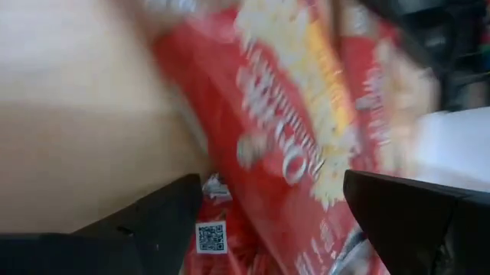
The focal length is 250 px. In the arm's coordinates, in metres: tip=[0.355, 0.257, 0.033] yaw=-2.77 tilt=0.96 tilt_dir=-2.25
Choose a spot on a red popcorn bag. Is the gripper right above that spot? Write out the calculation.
Red popcorn bag: pixel (295, 130)
Spot straight below the gripper: (270, 183)
Gap right in the image ≈ 0.010 m
Gap up in the image ≈ 0.024 m
Image right, in the arm's axes = (cos(yaw), sin(yaw)) = (cos(-2.77), sin(-2.77)) = (-0.932, -0.363)
Image up, in the arm's axes = (-sin(yaw), cos(yaw)) = (0.363, -0.932)
Move = gap right × image right + gap up × image up = 0.010 × (-0.932, -0.363) + 0.024 × (0.363, -0.932) = (-0.001, -0.026) m
New position = tip + move = (0.355, 0.257) + (-0.001, -0.026) = (0.354, 0.231) m
Length of the move = √((-0.001)² + (-0.026)²) = 0.026 m
Lined up (within 0.02 m)? 0.026 ≥ 0.02, so no
